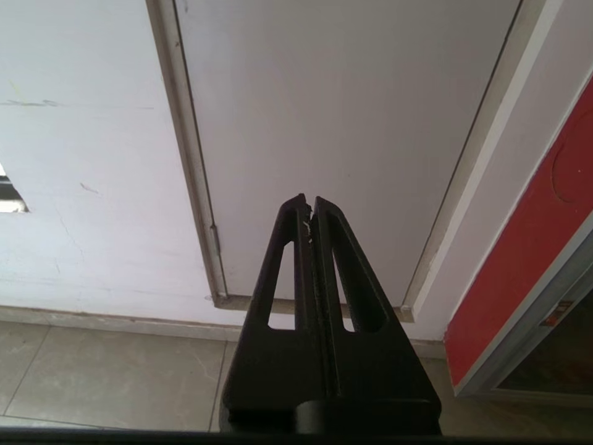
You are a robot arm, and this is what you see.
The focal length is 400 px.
**How much more depth does pixel (x=221, y=306) have than pixel (x=380, y=143) (centimeters)? Number only.**
38.5

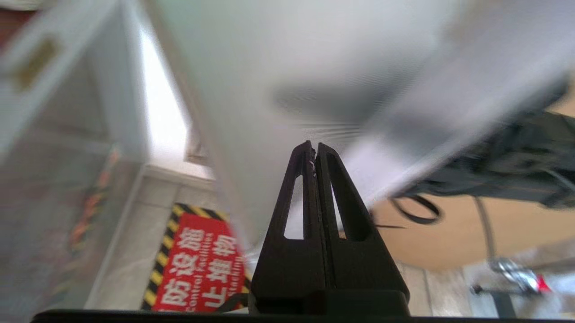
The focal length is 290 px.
**How much more depth does pixel (x=160, y=283) have than pixel (x=135, y=113) (centimeters)? Number only.**
32.8

